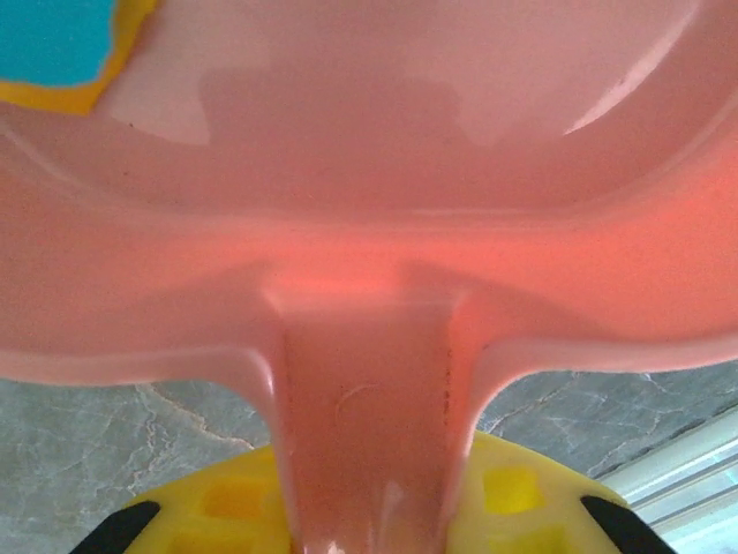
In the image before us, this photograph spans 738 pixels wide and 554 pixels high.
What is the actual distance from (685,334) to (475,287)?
1.10 inches

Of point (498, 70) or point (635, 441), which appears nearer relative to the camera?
point (498, 70)

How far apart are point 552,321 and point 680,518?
230mm

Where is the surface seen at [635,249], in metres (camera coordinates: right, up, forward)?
(0.042, 0.004, 0.069)

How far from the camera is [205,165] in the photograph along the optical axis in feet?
0.247

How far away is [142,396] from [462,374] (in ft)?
0.310

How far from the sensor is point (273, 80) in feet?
0.235

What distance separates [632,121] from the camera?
0.075m

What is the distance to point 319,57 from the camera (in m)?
0.070

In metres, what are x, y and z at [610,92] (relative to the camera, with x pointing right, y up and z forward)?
(0.041, 0.031, 0.075)

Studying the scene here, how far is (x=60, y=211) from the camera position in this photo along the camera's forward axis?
7.1 cm

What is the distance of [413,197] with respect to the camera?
0.076 meters

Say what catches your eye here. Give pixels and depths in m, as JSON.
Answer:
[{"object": "pink dustpan", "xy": [369, 173], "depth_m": 0.076}]

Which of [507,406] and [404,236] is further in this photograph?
[507,406]

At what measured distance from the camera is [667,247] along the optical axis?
0.068 metres

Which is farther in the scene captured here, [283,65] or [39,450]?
[39,450]

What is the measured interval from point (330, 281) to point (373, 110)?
0.030 metres

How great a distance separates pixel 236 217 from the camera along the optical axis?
76 mm
